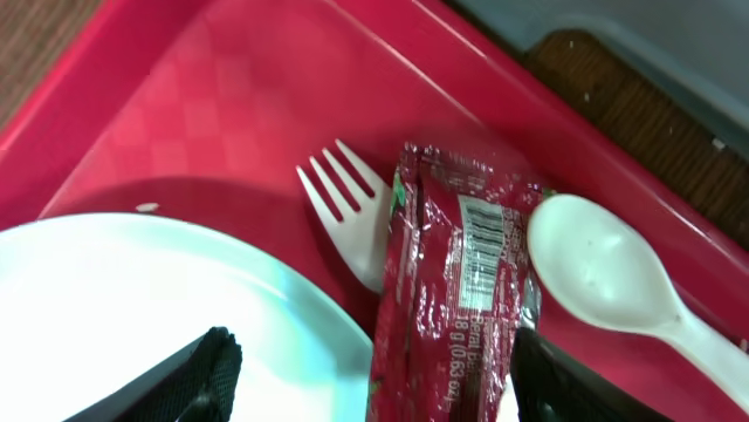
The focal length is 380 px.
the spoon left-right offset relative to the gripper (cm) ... 7 right
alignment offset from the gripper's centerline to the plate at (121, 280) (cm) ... 8 left, 0 up
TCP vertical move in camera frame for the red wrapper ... up
